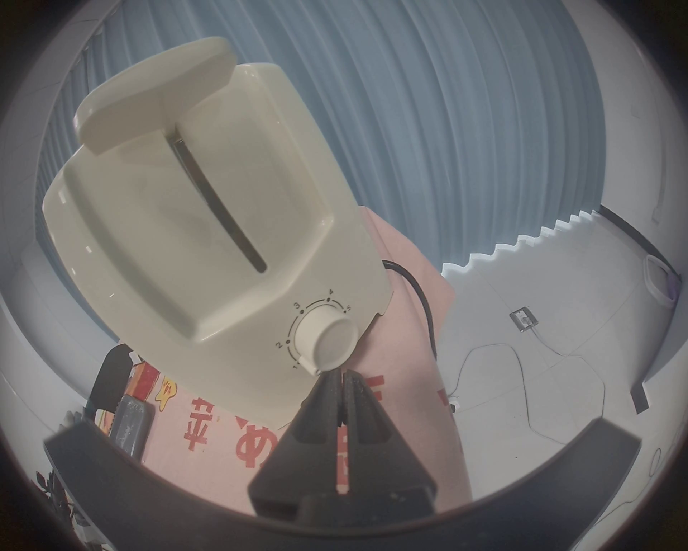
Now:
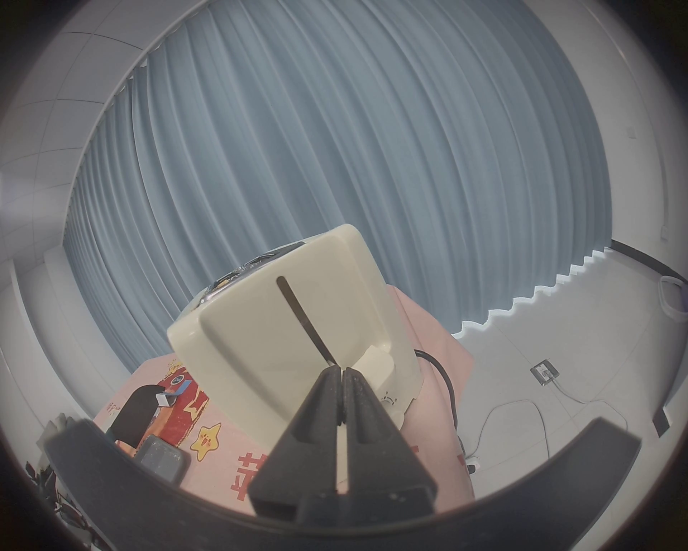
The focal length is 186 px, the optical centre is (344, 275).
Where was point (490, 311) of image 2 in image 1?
[472, 254]
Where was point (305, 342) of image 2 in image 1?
[184, 192]
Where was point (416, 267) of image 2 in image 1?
[396, 203]
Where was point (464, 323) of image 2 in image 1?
[445, 265]
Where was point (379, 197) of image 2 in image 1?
[356, 125]
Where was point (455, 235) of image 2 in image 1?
[439, 171]
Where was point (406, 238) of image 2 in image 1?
[386, 171]
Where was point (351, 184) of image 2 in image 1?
[325, 112]
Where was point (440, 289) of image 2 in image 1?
[421, 228]
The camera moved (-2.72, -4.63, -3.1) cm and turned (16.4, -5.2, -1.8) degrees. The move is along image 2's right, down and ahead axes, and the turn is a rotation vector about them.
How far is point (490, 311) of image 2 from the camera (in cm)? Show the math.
Same point in image 1: (472, 254)
Lens distortion: too large to triangulate
Estimated depth ≈ 97.9 cm
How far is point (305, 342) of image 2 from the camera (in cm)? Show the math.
Same point in image 1: (184, 192)
Lens distortion: too large to triangulate
Estimated depth ≈ 8.6 cm
